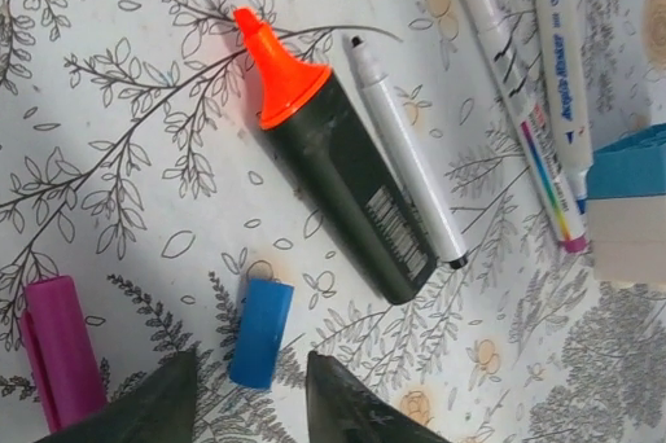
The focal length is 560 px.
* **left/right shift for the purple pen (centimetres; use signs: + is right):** -4.3
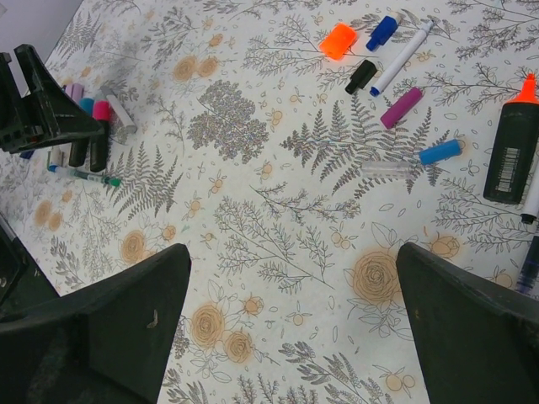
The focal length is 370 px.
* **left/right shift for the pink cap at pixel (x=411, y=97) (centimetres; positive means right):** +10.1
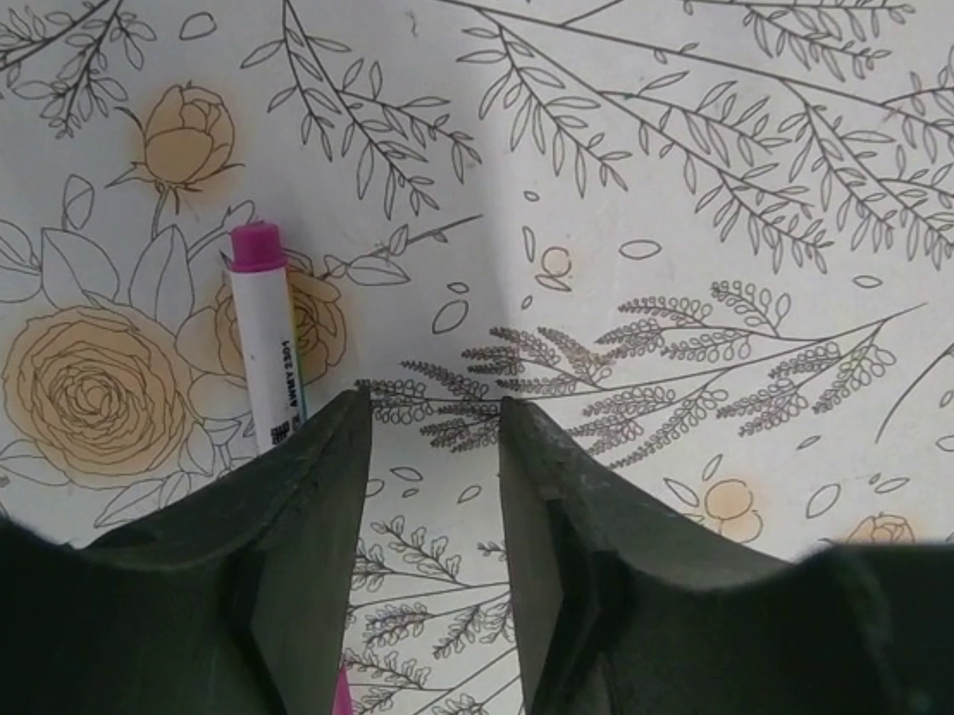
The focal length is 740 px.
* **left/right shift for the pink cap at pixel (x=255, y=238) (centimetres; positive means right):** -3.2
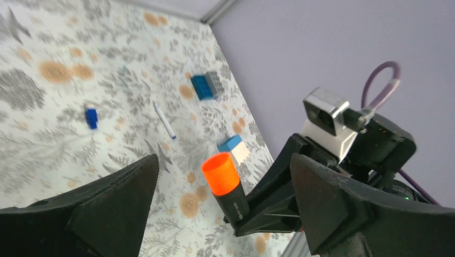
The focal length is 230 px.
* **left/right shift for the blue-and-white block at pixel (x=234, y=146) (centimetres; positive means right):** +1.7
